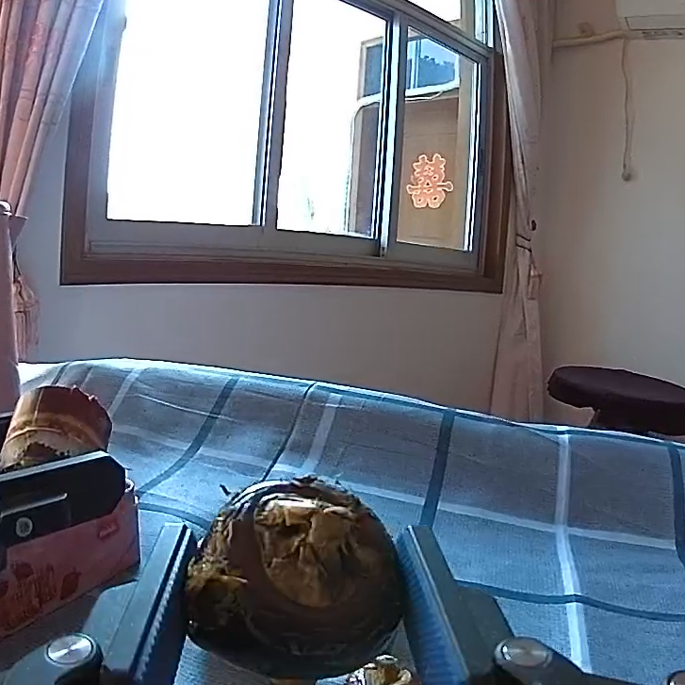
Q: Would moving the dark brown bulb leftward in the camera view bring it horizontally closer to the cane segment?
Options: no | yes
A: yes
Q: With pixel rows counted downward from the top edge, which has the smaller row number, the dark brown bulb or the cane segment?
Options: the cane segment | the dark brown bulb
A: the cane segment
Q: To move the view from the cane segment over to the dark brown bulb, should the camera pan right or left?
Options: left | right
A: right
